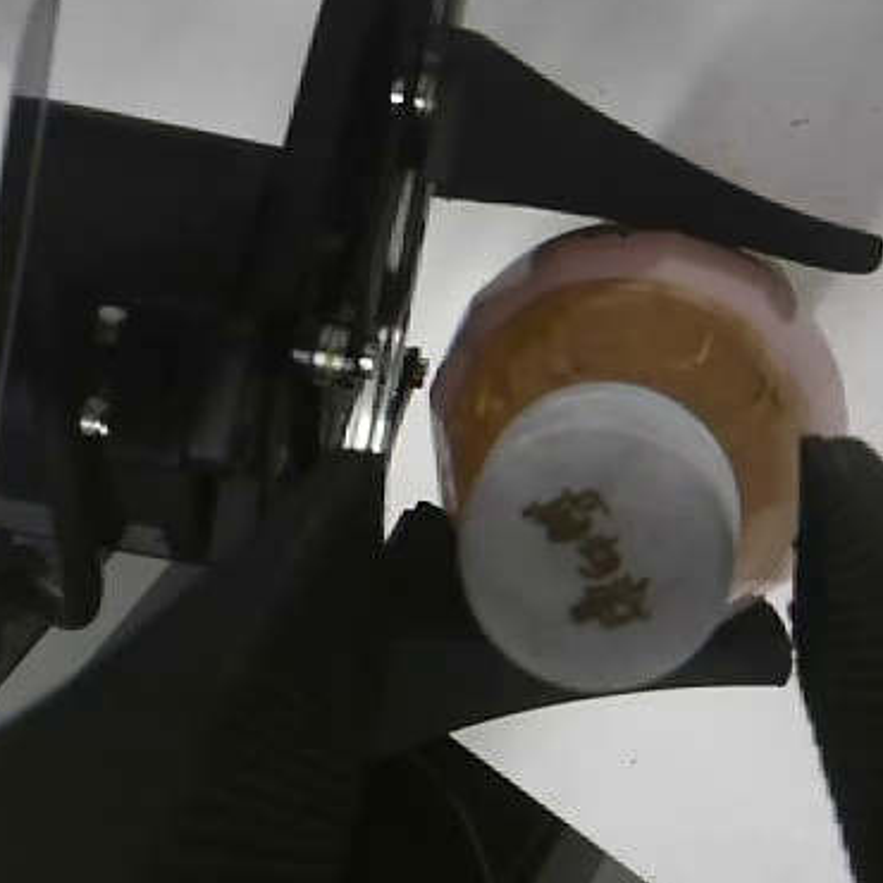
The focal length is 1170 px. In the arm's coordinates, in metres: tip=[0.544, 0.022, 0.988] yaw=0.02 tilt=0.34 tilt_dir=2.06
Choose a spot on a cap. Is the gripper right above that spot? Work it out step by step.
Cap: at (600, 538)
Spot straight below the gripper: (593, 530)
Gap right in the image ≈ 0.002 m
Gap up in the image ≈ 0.004 m
Image right, in the arm's axes = (cos(yaw), sin(yaw)) = (cos(0.02), sin(0.02)) = (1.000, 0.020)
Image up, in the arm's axes = (-sin(yaw), cos(yaw)) = (-0.020, 1.000)
Move = gap right × image right + gap up × image up = 0.002 × (1.000, 0.020) + 0.004 × (-0.020, 1.000) = (0.002, 0.004) m
Goal = tip + move = (0.544, 0.022) + (0.002, 0.004) = (0.546, 0.026) m
Distance to move = √(0.002² + 0.004²) = 0.004 m
Lined up (within 0.02 m)? 0.004 < 0.02, so yes
